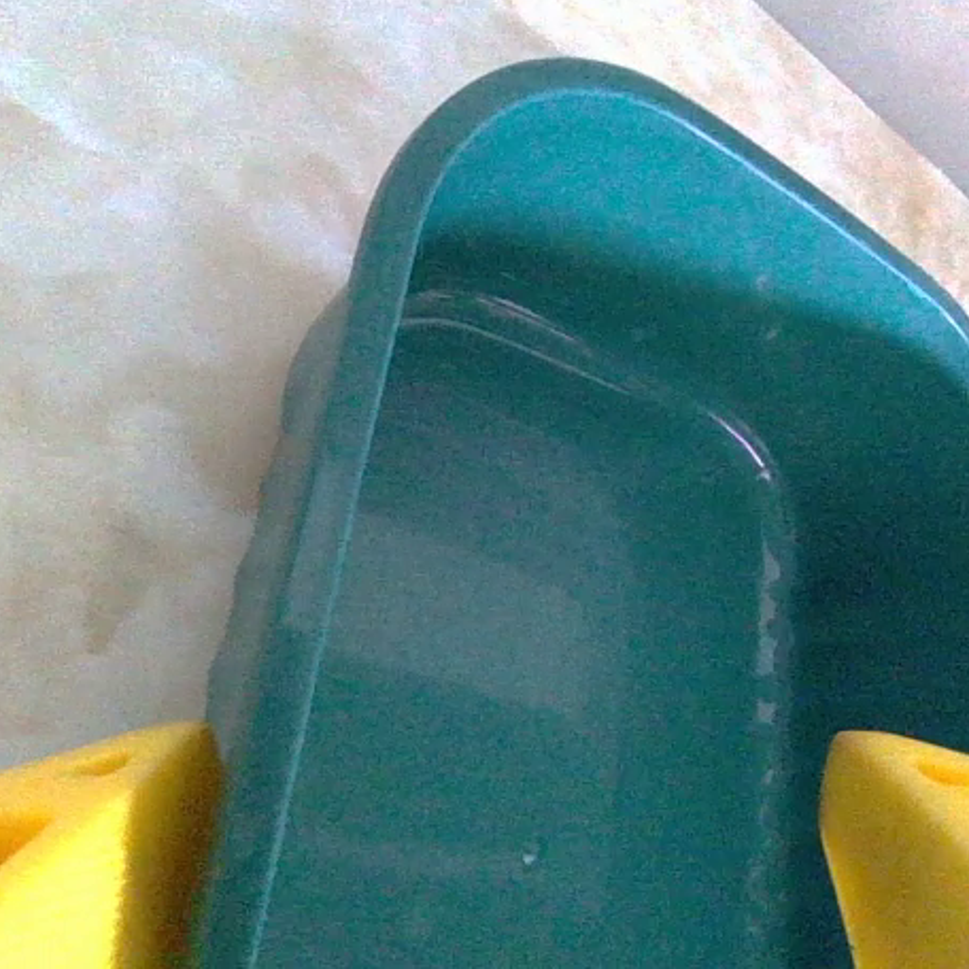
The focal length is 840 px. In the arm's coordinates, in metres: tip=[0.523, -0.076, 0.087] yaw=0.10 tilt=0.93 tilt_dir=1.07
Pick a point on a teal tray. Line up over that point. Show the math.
Teal tray: pixel (651, 496)
Spot straight below the gripper: (296, 744)
Error right in the picture ≈ 0.082 m
Error up in the picture ≈ 0.054 m
Picture right, in the arm's axes = (cos(yaw), sin(yaw)) = (cos(0.10), sin(0.10)) = (0.995, 0.100)
Picture up, in the arm's axes = (-sin(yaw), cos(yaw)) = (-0.100, 0.995)
Move = error right × picture right + error up × picture up = 0.082 × (0.995, 0.100) + 0.054 × (-0.100, 0.995) = (0.076, 0.062) m
Goal = tip + move = (0.523, -0.076) + (0.076, 0.062) = (0.599, -0.014) m
Distance to move = √(0.076² + 0.062²) = 0.098 m
Lined up to begin with (within 0.02 m)? 0.098 ≥ 0.02, so no
